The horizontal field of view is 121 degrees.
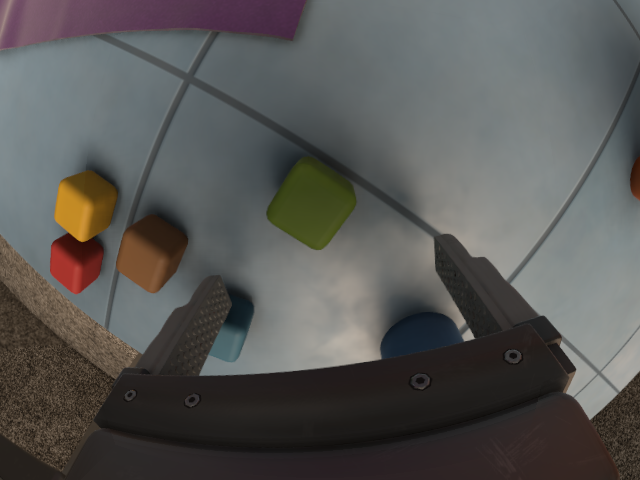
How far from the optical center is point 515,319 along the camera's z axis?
75mm

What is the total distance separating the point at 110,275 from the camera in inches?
7.72

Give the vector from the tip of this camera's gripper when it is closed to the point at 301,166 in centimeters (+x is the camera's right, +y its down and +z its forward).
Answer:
(-1.1, -4.9, -2.3)

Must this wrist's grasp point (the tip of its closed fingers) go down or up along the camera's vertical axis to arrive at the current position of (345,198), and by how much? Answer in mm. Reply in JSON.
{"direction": "up", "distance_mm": 35}

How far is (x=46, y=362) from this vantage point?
110.5cm

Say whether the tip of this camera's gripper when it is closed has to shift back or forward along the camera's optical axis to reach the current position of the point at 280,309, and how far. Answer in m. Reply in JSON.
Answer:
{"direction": "forward", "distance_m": 0.045}

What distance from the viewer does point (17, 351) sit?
100.0 centimetres

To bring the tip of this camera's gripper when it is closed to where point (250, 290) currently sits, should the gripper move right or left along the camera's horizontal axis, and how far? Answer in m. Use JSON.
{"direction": "left", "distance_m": 0.049}

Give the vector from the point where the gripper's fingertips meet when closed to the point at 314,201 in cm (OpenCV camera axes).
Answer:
(-0.6, -3.4, -1.9)

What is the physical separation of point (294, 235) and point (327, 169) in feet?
0.120

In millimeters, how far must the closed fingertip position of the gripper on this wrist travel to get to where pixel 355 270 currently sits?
36

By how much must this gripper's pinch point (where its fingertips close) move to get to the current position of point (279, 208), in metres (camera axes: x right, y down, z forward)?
(-0.022, -0.031, -0.017)

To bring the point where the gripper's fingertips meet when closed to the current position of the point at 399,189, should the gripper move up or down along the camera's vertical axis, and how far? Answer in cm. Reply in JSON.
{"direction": "up", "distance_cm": 4.5}

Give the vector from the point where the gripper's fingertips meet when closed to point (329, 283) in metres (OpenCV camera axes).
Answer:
(0.002, 0.010, 0.035)

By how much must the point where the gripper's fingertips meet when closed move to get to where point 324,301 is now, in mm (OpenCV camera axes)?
(-1, 23, 41)

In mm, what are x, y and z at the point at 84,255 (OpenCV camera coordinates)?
(-162, 11, 164)

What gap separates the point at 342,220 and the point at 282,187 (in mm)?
31

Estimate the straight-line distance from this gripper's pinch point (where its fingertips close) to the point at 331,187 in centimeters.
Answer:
4.5

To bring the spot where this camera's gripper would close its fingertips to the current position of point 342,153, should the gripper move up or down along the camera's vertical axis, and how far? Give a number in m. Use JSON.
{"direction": "up", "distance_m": 0.063}

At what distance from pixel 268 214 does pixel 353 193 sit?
4.0 cm
